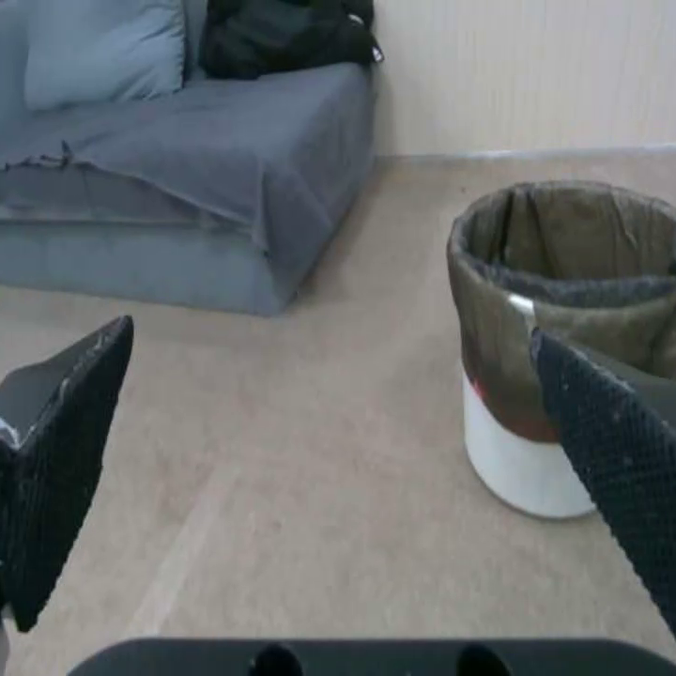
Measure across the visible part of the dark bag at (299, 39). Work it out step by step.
Physical span: about 51.0 cm
Opposite edges: (202, 39), (375, 39)
Span in the image = 375 - 202 = 173 px
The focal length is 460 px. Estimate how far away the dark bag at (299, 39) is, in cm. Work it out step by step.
Depth = focal length * physical span / span in the image = 460 * 51.0 / 173 = 135.6 cm
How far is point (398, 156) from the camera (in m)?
1.51
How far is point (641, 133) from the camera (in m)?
1.22
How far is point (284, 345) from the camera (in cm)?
94.5
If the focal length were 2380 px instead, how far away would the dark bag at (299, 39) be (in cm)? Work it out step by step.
Depth = focal length * physical span / span in the image = 2380 * 51.0 / 173 = 701.6 cm
